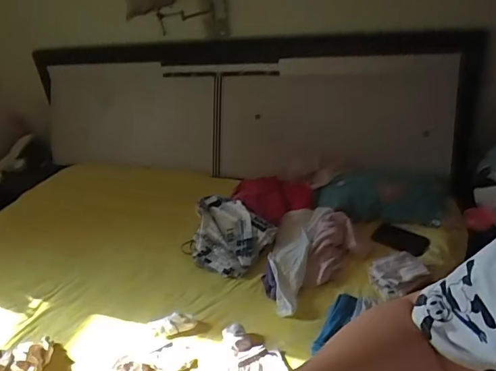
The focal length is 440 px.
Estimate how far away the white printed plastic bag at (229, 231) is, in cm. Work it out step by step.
Edge pixels: (196, 209), (274, 240)
True size ≈ 27.2 cm
Apparent size = √((274 - 196)² + (240 - 209)²) = 84 px
Depth = focal length × true size / apparent size = 440 × 27.2 / 84 = 142.5 cm
